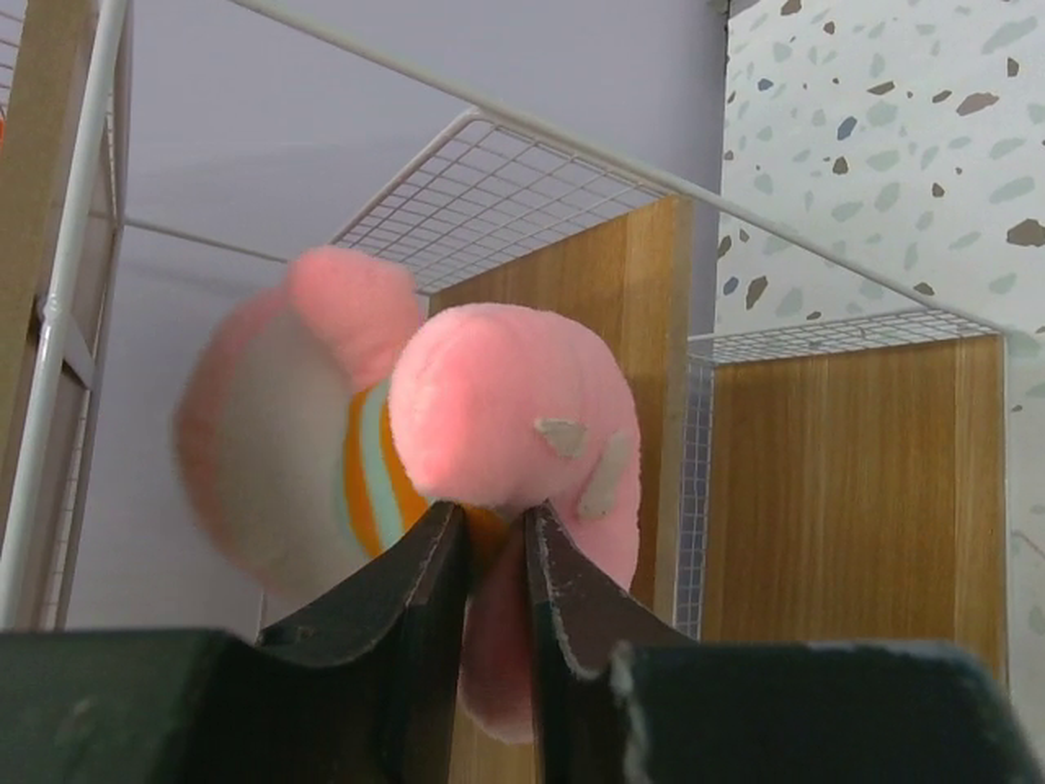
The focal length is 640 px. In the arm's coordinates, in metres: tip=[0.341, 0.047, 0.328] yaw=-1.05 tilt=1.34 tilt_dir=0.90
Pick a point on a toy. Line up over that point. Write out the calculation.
Toy: at (332, 415)
Spot straight below the gripper: (1032, 542)
Error right in the image ≈ -0.039 m
Error up in the image ≈ 0.026 m
Image right, in the arm's axes = (cos(yaw), sin(yaw)) = (cos(-1.05), sin(-1.05)) = (0.498, -0.867)
Image up, in the arm's axes = (-sin(yaw), cos(yaw)) = (0.867, 0.498)
Move = error right × image right + error up × image up = -0.039 × (0.498, -0.867) + 0.026 × (0.867, 0.498) = (0.003, 0.047) m
Target = tip + move = (0.341, 0.047) + (0.003, 0.047) = (0.344, 0.094) m
Length of the move = √(0.003² + 0.047²) = 0.047 m
Already lined up (within 0.02 m)? 0.047 ≥ 0.02, so no
